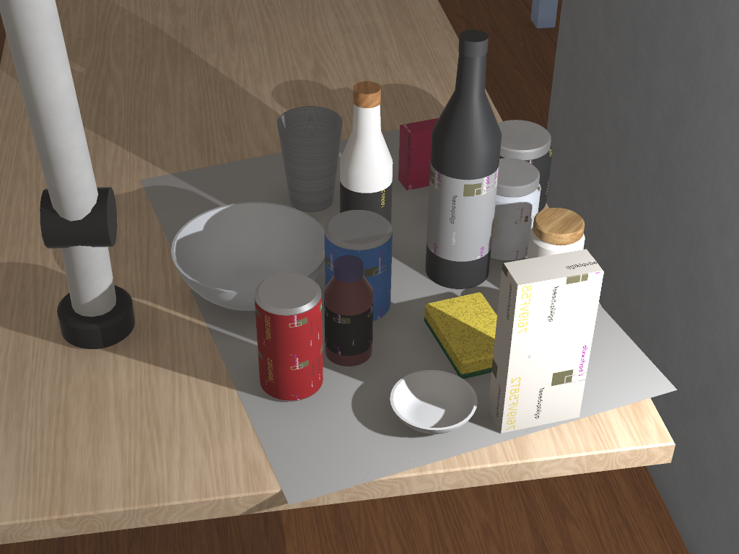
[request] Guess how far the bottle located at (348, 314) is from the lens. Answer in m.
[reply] 1.16 metres
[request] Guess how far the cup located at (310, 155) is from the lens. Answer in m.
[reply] 1.38 metres
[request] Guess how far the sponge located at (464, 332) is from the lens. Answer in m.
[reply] 1.21 metres
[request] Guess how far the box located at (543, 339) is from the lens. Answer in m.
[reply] 1.06 metres
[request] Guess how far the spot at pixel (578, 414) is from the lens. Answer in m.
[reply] 1.14 metres
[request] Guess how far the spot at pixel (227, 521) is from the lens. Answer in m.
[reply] 2.01 metres
